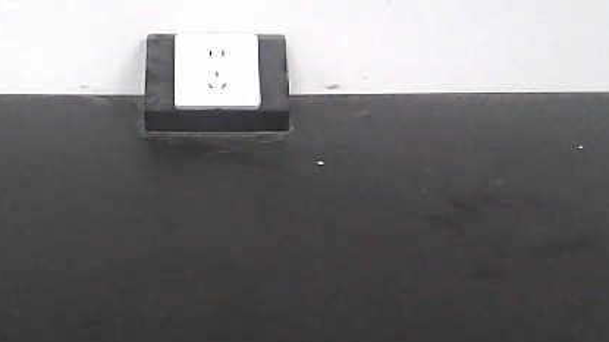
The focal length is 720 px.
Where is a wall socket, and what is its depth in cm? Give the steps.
Pixel: (216, 65)
Endpoints: (175, 71), (259, 71)
Apparent size = 259 - 175 = 84 px
True size: about 8.5 cm
Depth = focal length * true size / apparent size = 720 * 8.5 / 84 = 72.9 cm
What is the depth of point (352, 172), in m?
0.673
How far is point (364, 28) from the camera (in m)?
0.765
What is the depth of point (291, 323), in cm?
50.4
